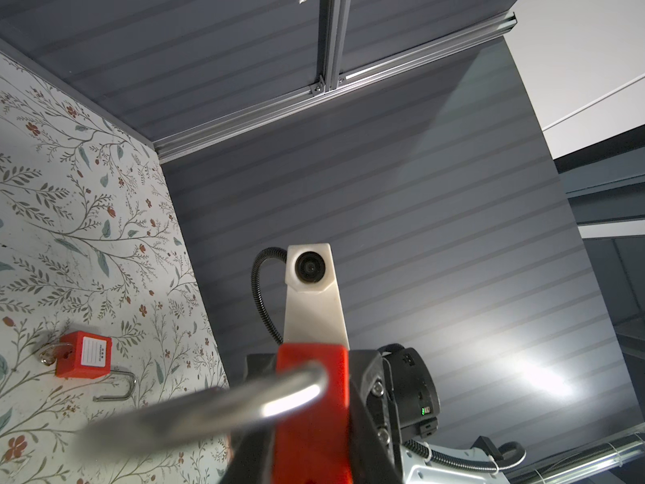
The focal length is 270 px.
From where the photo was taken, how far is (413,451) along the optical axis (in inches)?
11.62

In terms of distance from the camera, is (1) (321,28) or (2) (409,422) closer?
(2) (409,422)

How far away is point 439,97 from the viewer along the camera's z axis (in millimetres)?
713

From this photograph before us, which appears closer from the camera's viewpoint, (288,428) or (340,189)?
(288,428)

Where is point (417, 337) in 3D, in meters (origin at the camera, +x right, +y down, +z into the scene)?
(0.235, 0.225, 0.696)

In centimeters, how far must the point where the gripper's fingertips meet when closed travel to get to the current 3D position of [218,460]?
53.1

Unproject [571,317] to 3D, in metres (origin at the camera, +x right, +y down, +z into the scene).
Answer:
(0.617, 0.175, 0.710)

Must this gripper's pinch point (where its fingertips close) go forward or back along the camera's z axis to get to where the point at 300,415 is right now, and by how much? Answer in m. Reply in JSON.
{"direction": "back", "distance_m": 0.019}

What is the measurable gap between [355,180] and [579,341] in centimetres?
66.9

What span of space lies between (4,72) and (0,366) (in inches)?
12.22

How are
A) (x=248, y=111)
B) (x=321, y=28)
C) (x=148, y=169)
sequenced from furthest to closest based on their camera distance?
(x=248, y=111), (x=148, y=169), (x=321, y=28)

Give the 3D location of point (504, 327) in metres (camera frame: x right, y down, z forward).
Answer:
(0.451, 0.199, 0.704)

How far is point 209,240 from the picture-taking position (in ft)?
2.229

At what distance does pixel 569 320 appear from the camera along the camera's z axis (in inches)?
27.93

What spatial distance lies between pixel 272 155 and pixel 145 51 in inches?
12.66

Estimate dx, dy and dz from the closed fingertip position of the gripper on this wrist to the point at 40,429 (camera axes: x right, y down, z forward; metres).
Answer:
(-0.244, 0.104, 0.131)

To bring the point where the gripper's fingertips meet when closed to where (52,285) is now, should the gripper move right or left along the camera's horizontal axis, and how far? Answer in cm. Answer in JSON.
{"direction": "left", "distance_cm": 28.5}

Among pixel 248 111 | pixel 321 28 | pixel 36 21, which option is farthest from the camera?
pixel 248 111

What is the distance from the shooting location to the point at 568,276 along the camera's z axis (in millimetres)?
712

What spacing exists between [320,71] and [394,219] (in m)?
0.377

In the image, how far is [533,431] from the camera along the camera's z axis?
703mm

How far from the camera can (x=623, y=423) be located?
71.1cm

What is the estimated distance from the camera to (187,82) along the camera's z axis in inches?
20.26

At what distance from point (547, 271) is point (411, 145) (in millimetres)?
449

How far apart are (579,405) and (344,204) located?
746 mm

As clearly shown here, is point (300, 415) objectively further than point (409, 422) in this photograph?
No

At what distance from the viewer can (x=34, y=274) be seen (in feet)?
0.853
